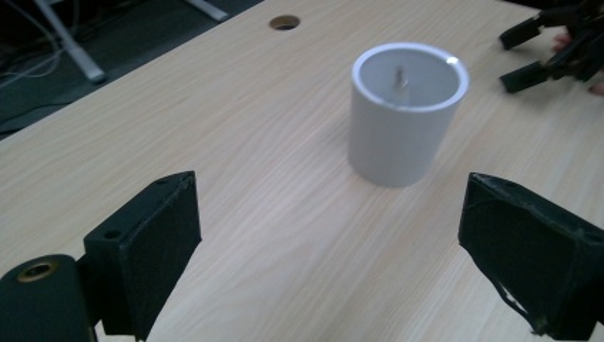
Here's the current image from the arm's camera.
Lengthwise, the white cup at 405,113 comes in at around 12.6 cm.
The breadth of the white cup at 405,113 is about 8.0 cm.
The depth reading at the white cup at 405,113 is 21.6 cm.
